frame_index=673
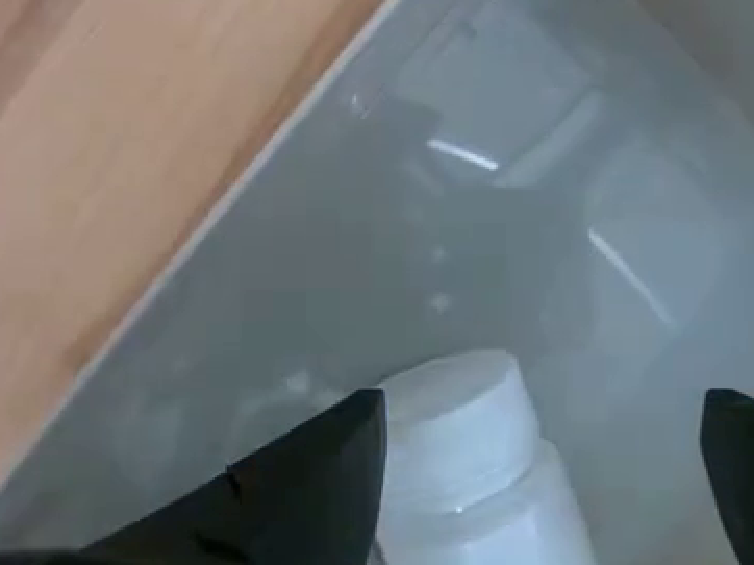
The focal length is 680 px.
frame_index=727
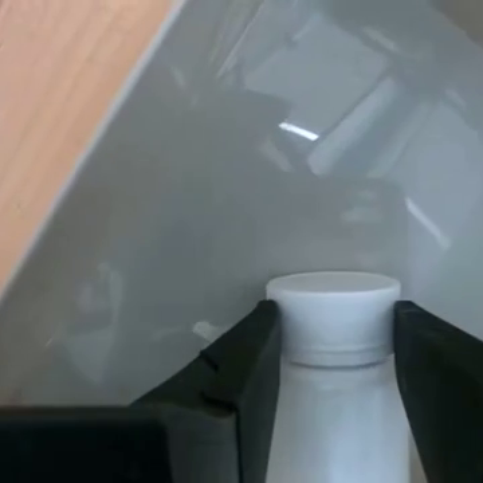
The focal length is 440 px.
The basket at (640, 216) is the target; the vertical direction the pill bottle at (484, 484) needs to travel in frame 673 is up.
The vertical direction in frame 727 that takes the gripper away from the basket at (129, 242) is down.
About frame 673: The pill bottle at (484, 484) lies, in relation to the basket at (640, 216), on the left side of it in the image.
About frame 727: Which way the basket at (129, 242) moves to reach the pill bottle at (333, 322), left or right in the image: right.
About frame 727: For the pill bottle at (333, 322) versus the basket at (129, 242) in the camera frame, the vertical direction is down.
